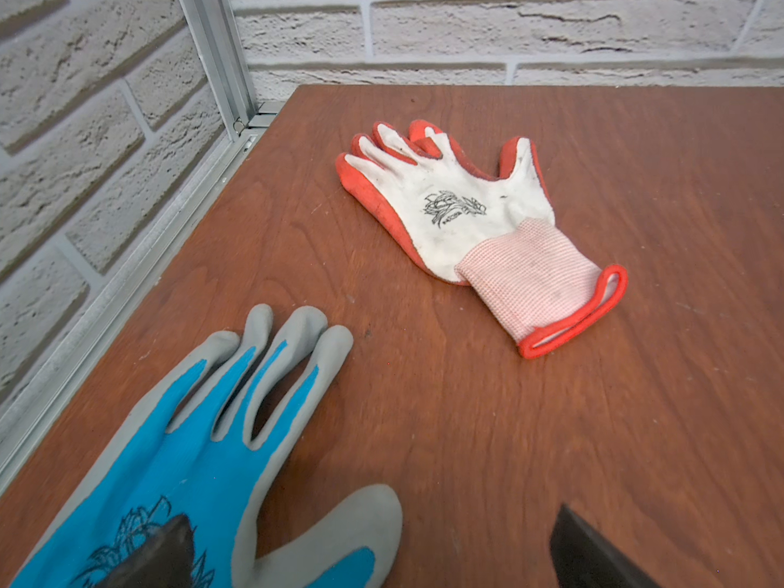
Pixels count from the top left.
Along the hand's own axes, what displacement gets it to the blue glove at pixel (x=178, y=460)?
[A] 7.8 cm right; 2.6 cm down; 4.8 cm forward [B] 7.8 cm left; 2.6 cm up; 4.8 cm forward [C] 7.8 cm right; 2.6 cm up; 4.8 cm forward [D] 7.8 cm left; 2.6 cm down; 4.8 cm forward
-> D
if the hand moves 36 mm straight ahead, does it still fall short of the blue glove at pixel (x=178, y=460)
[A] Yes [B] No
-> A
